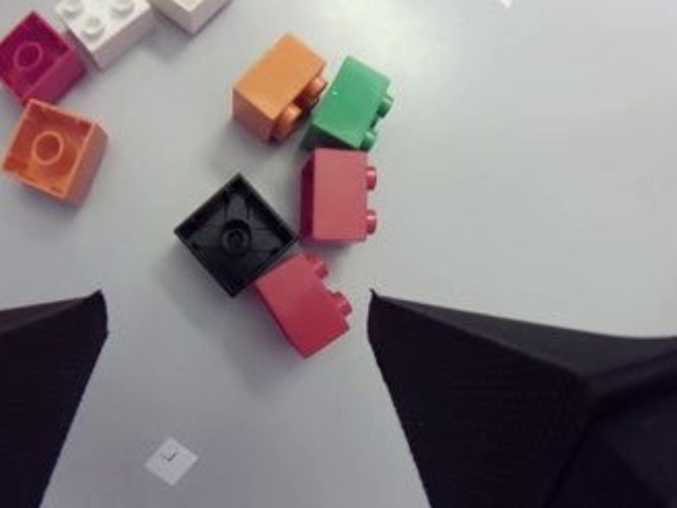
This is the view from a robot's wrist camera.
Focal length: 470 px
(1) Please report the distance between the lens and the dark red brick @ column 33, row 56. (Unit: centimetres)
Solution: approx. 15.0 centimeters
(2) Please report the distance between the lens and pixel column 408, row 344. (Unit: centimetres)
Solution: approx. 9.2 centimeters
(3) Please report the distance between the lens and pixel column 260, row 118. (Unit: centimetres)
Solution: approx. 16.1 centimeters
(4) Please report the distance between the lens and the white brick @ column 105, row 15. (Unit: centimetres)
Solution: approx. 15.3 centimeters
(5) Please report the distance between the lens and the black brick @ column 237, row 235. (Unit: centimetres)
Solution: approx. 16.3 centimeters
(6) Please report the distance between the lens and the green brick @ column 352, row 103. (Unit: centimetres)
Solution: approx. 16.2 centimeters
